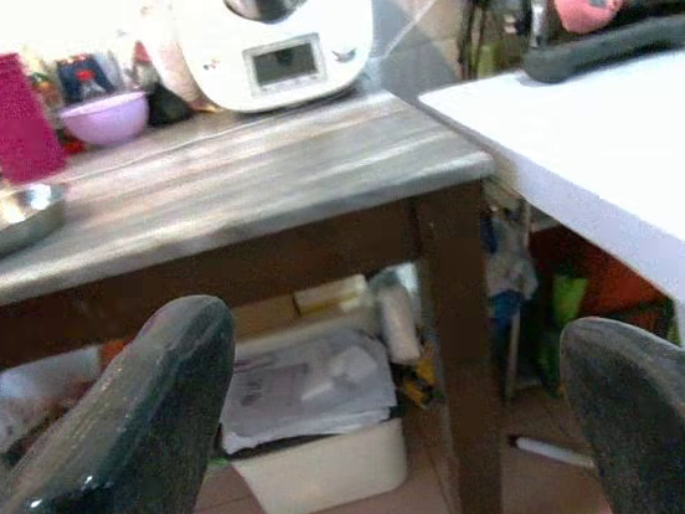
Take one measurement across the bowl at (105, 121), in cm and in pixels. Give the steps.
Physical span ≈ 12.2 cm
Endpoints: (71, 132), (147, 109)
Span in the image = √((147 − 71)² + (132 − 109)²) = 79 px
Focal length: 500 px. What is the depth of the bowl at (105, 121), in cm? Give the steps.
Depth = focal length × physical span ÷ span in the image = 500 × 12.2 ÷ 79 = 77.2 cm
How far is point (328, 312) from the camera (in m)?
1.037
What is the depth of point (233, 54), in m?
0.731
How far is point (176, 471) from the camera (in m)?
0.073
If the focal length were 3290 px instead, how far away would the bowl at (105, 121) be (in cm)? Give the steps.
Depth = focal length × physical span ÷ span in the image = 3290 × 12.2 ÷ 79 = 508.1 cm
